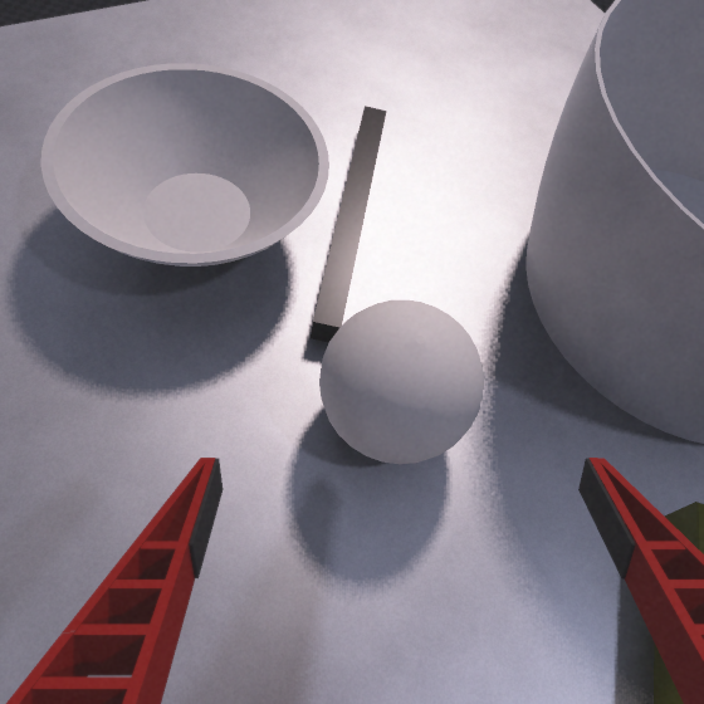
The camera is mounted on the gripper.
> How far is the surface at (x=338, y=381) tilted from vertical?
27 degrees
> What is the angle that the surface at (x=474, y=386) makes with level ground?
54 degrees
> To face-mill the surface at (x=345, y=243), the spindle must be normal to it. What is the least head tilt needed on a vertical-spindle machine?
0 degrees
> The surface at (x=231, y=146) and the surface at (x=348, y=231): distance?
6.7 centimeters
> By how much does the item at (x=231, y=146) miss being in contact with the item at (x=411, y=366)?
3.9 centimeters
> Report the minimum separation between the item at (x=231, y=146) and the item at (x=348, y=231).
2.0 centimeters
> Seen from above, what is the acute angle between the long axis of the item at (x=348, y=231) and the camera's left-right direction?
81 degrees
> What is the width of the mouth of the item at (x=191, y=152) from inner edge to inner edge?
10.0 centimeters
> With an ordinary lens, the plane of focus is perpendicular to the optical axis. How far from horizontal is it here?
31 degrees
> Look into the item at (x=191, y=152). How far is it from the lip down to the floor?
3.3 centimeters
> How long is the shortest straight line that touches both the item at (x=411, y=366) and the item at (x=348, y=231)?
1.1 centimeters
